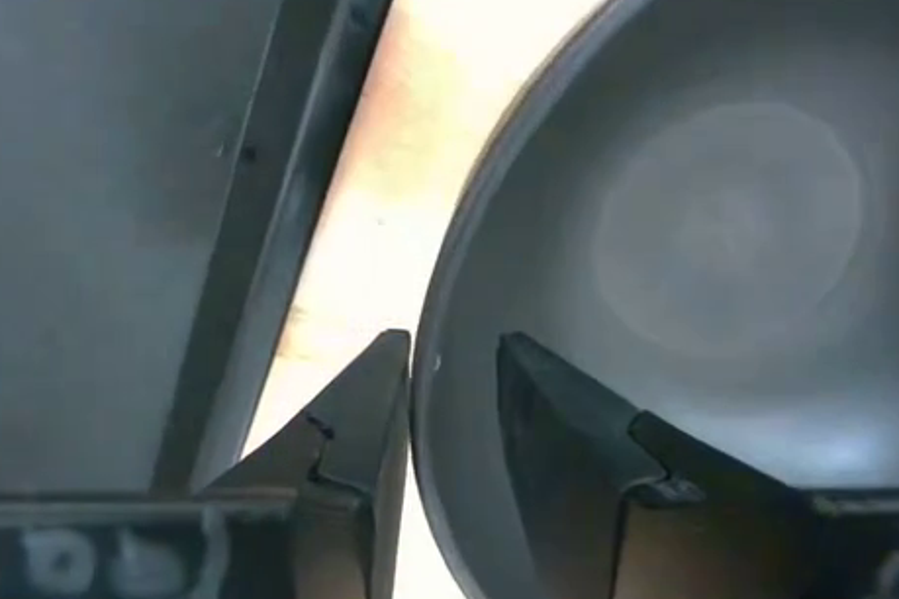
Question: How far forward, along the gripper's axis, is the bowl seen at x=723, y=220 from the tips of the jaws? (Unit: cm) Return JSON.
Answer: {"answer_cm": 4.1}

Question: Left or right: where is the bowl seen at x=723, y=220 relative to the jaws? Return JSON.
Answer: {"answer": "right"}

